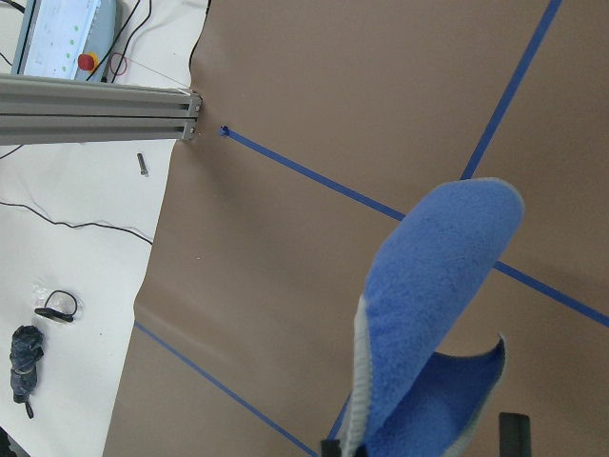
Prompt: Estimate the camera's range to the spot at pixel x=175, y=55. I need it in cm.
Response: 76.2 cm

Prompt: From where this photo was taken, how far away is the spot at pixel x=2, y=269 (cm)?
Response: 115.3 cm

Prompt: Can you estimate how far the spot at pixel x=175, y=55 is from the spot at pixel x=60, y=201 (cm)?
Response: 46.3 cm

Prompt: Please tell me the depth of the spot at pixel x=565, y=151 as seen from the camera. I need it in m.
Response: 0.446 m

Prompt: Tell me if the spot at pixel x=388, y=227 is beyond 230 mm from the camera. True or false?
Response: true

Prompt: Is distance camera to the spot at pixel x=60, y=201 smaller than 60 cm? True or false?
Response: false

